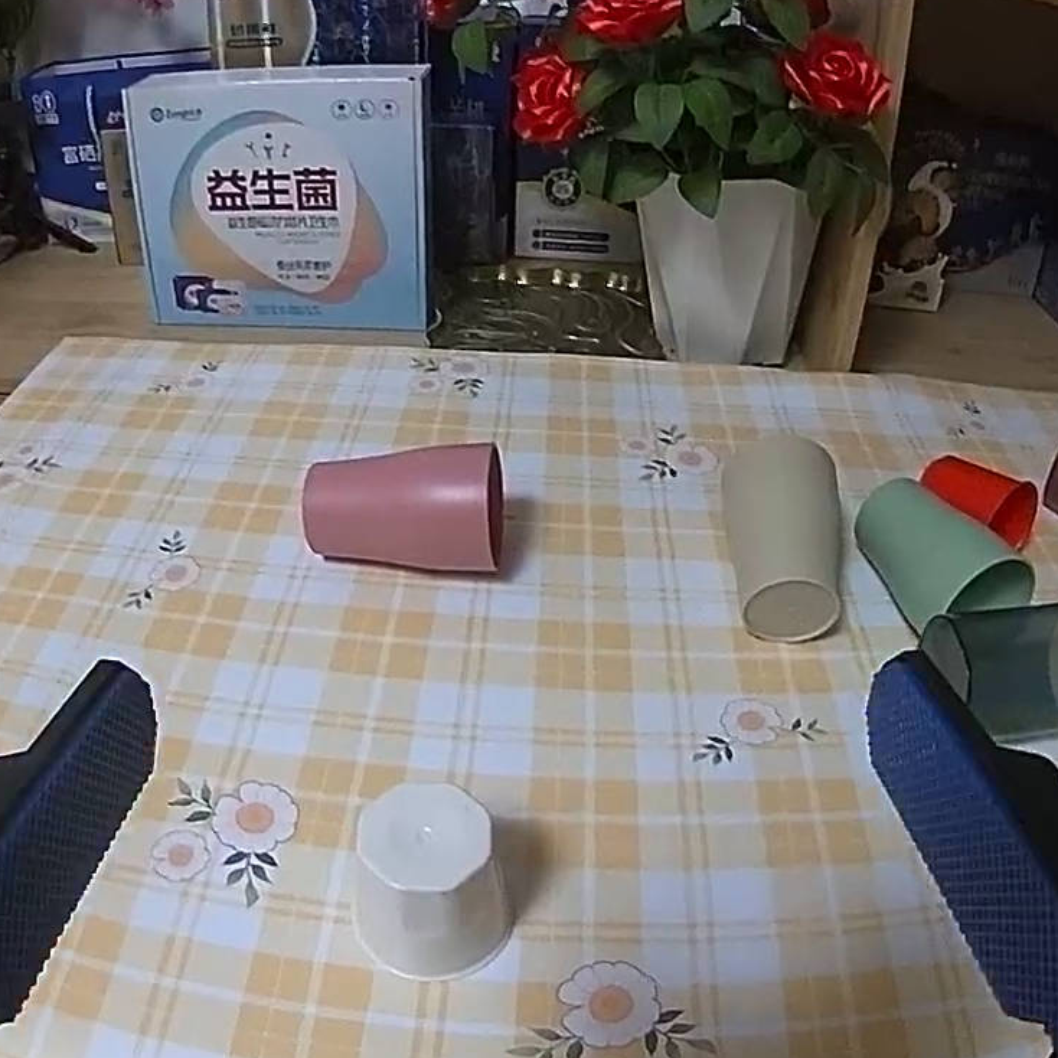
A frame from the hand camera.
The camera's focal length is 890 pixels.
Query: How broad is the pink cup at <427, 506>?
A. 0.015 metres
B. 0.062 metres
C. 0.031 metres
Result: B
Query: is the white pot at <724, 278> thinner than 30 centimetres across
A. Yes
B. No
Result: A
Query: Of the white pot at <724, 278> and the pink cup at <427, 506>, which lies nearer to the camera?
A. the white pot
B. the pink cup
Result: B
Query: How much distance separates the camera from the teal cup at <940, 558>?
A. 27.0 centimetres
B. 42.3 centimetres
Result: B
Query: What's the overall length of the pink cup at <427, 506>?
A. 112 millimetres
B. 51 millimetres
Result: A
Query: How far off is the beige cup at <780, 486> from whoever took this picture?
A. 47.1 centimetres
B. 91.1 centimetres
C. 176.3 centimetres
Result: A
